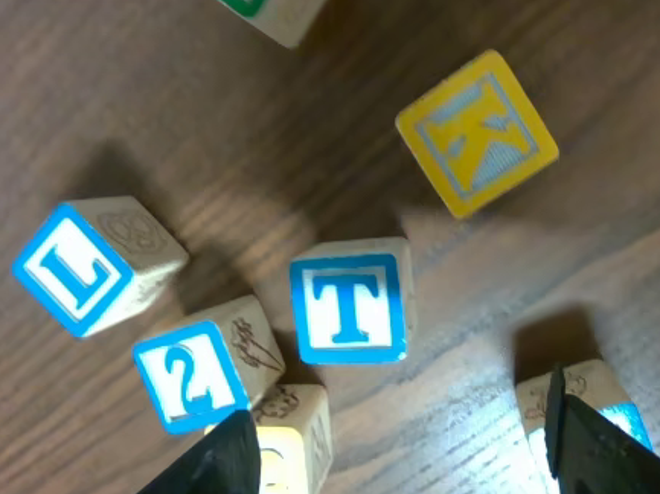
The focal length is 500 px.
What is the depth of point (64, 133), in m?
0.17
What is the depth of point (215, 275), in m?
0.17
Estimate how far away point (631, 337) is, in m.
0.16
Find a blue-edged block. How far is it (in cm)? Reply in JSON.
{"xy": [354, 307], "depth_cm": 13.4}
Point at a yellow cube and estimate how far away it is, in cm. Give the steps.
Position in the image: (471, 127)
Edges: (422, 168), (529, 100)
Span in the image = sqrt((529 - 422)**2 + (168 - 100)**2) = 127 px
Physical span ~ 3.0 cm
Distance from the camera = focal length * physical span / span in the image = 500 * 3.0 / 127 = 11.8 cm
